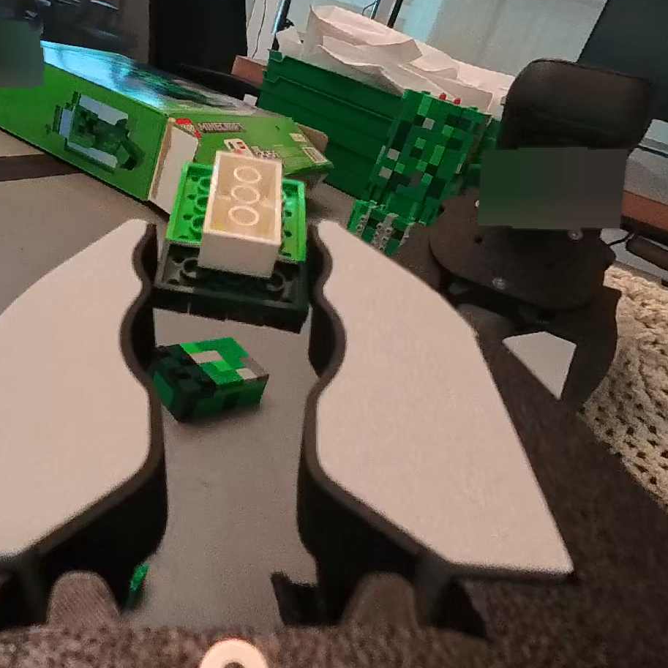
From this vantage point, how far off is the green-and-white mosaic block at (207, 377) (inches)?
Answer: 10.1 in
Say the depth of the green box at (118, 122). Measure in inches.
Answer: 17.3 in
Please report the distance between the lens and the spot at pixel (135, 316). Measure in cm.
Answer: 9.3 cm
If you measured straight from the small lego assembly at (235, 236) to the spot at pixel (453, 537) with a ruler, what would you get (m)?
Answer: 0.068 m
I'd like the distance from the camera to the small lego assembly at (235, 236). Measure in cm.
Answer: 11.4 cm
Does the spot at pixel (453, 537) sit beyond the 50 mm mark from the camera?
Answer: yes
